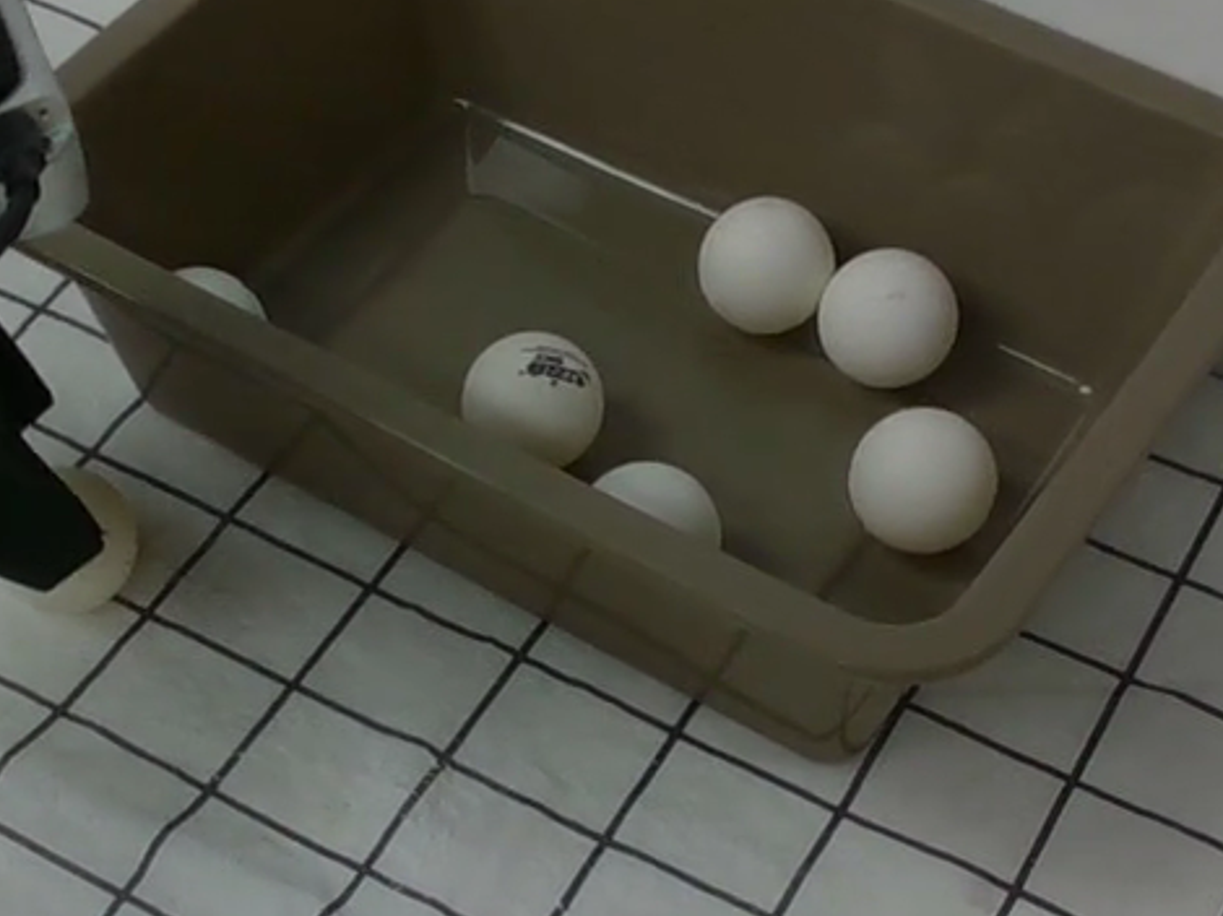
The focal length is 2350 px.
The breadth of the plain ball @ (919, 477) is about 40 millimetres.
